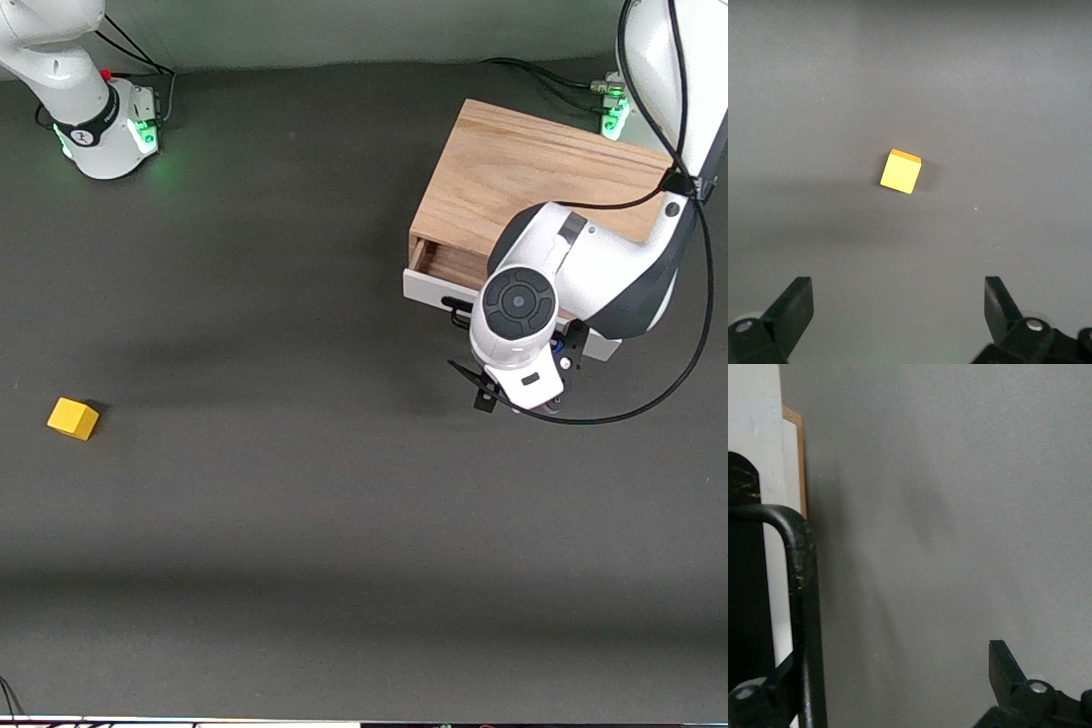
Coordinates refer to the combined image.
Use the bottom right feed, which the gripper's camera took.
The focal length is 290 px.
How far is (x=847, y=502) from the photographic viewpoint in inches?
11.02

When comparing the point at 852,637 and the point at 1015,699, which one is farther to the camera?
the point at 852,637

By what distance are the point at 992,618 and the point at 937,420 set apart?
0.180 m

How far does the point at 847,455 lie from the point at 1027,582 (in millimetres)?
197

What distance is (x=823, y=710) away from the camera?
12.9 cm

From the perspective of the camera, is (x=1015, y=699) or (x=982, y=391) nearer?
(x=1015, y=699)

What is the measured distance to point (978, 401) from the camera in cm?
24.1

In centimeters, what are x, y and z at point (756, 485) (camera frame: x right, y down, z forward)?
(-7.4, -2.9, 14.4)

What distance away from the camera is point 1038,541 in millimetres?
243

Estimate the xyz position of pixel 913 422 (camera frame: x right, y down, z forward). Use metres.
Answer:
(0.003, -0.107, 0.256)

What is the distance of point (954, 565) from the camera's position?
0.263 m

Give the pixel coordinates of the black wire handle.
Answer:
(803, 592)

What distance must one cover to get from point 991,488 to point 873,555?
12.3 cm

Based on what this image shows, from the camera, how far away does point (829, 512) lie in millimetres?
286

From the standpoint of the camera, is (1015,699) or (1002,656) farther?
(1002,656)

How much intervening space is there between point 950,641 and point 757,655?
176mm

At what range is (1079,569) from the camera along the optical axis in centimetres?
23.8

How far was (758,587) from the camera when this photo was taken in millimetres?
143
